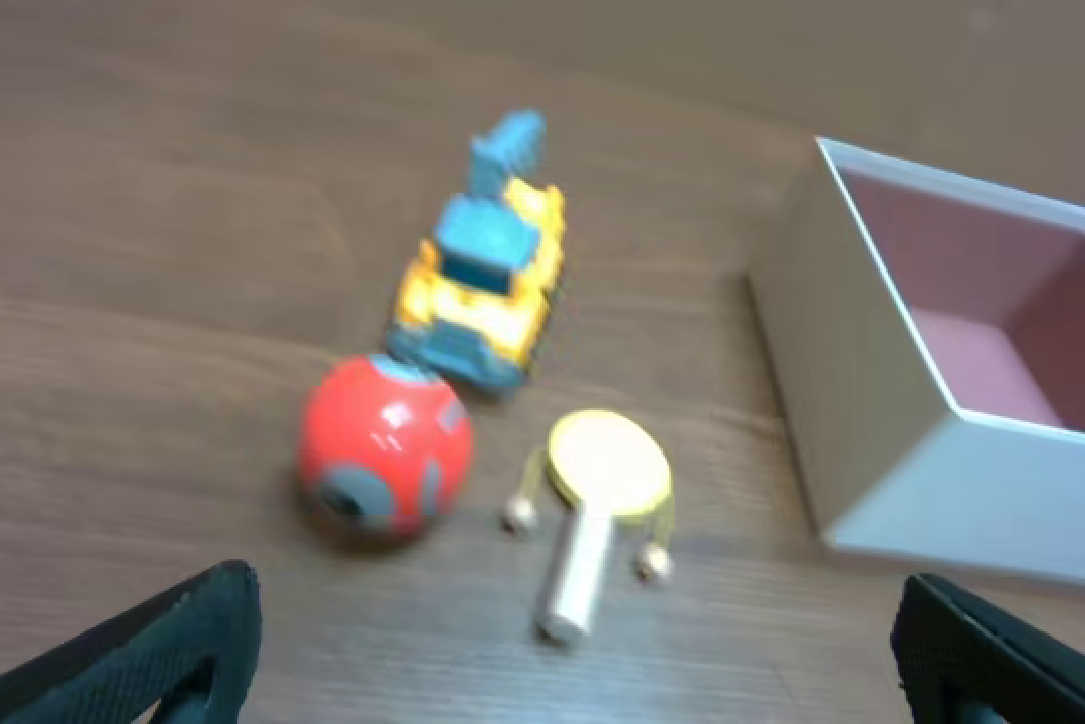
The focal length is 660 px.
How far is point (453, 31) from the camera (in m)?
0.547
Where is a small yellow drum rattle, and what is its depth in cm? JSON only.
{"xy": [603, 463], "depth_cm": 26.9}
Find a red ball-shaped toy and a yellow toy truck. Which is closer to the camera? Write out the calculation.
Red ball-shaped toy: pixel (388, 425), depth ~ 20.1 cm
Yellow toy truck: pixel (483, 274), depth ~ 26.0 cm
Depths: 20.1 < 26.0
Answer: red ball-shaped toy
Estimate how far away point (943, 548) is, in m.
0.277
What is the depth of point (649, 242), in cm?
40.7
